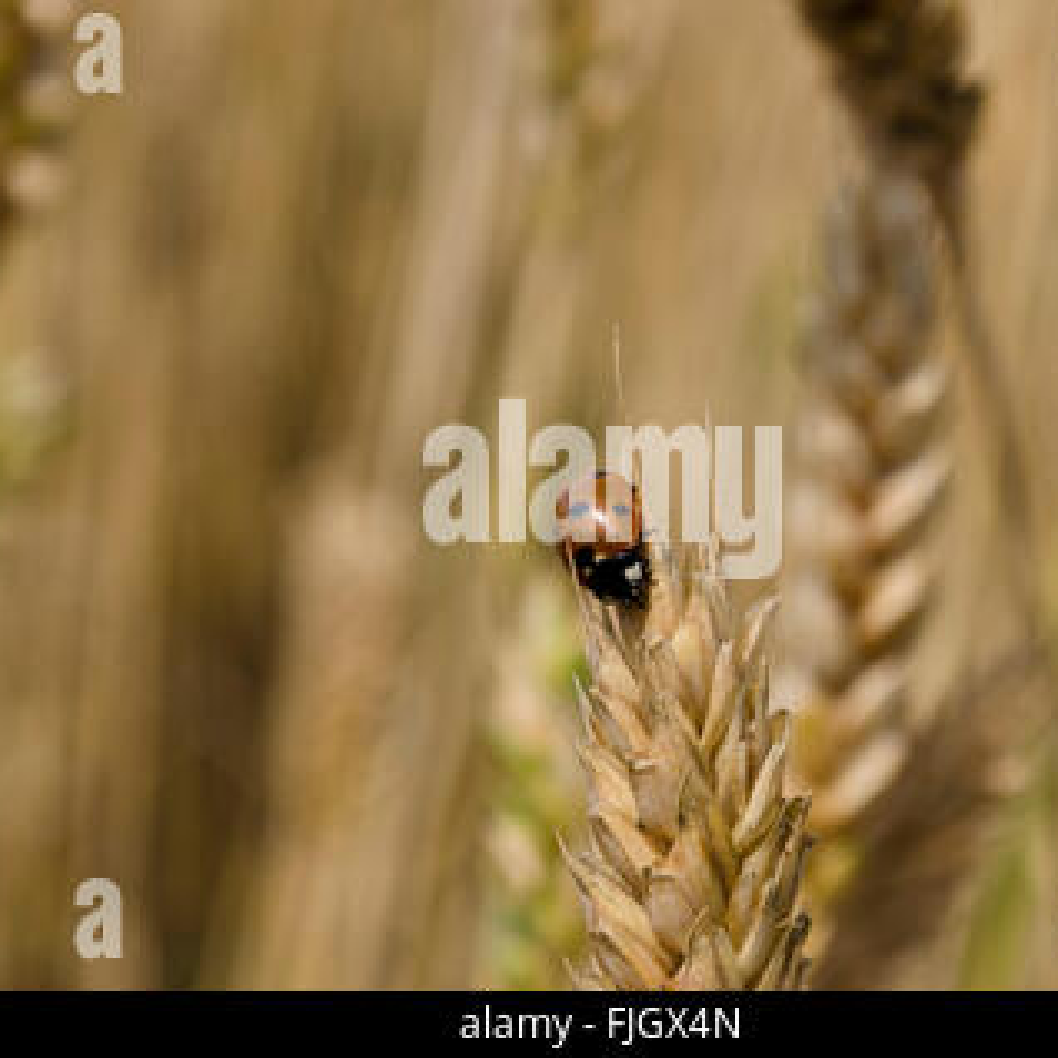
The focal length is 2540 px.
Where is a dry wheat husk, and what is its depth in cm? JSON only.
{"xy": [687, 796], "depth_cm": 12.3}
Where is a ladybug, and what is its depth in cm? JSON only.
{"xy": [603, 537], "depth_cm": 14.5}
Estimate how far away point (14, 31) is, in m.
0.192
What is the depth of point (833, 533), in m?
0.170
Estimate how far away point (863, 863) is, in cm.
16.6
